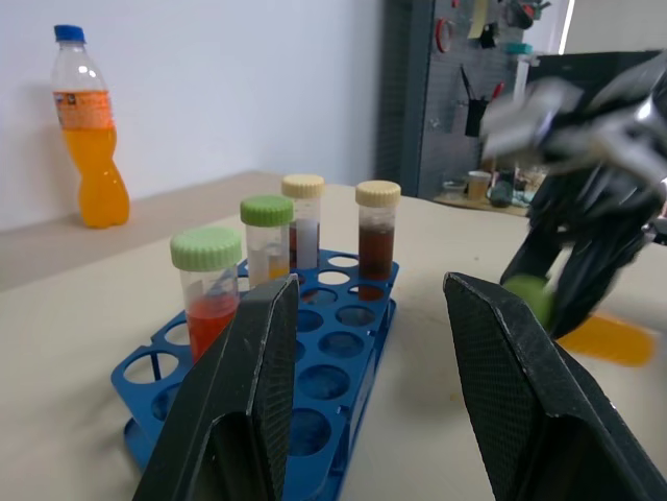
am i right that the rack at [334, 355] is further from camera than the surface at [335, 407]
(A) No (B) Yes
B

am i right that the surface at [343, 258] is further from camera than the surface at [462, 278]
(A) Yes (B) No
A

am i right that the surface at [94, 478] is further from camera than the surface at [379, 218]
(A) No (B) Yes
A

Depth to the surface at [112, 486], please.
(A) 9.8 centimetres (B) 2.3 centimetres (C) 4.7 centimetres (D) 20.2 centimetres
D

